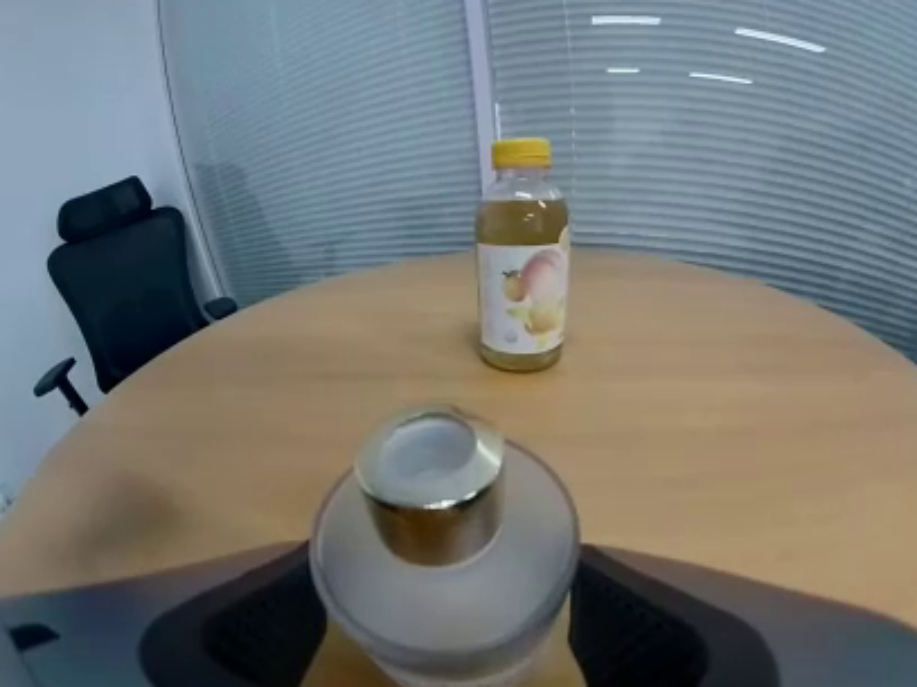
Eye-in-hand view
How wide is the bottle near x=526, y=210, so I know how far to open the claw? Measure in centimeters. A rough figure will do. 6
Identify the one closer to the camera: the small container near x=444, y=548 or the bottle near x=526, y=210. small container
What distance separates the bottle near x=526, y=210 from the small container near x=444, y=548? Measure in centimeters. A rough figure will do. 21
